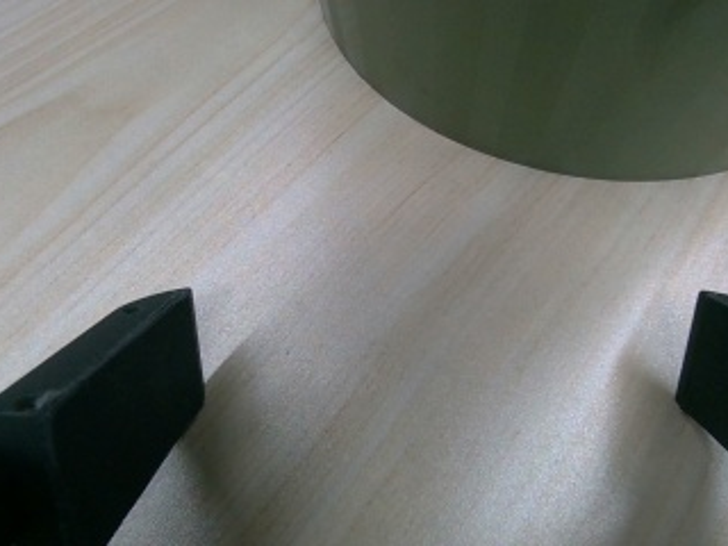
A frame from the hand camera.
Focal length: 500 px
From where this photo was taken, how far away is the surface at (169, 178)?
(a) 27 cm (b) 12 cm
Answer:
b
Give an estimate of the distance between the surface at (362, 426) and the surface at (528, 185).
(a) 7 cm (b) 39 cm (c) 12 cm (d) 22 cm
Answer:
a
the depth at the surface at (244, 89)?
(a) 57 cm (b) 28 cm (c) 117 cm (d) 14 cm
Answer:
d
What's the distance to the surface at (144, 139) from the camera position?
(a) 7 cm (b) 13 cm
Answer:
b
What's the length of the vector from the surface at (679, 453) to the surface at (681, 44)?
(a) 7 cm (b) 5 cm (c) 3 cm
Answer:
a
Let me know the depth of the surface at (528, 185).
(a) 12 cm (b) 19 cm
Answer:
a
